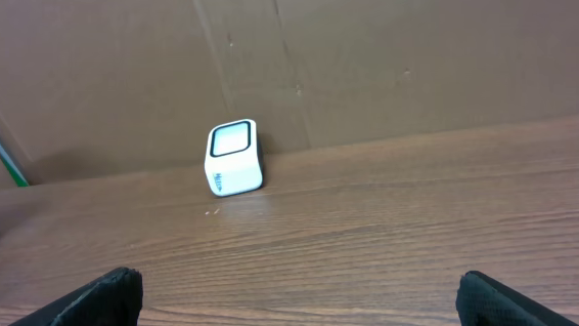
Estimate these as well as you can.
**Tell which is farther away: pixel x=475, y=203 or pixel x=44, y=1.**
Pixel x=44, y=1.

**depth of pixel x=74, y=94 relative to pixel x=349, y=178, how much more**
0.24 metres.

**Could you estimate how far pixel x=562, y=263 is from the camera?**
0.28 metres.

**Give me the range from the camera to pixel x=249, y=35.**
0.58 metres.

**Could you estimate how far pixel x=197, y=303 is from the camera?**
0.35 metres.

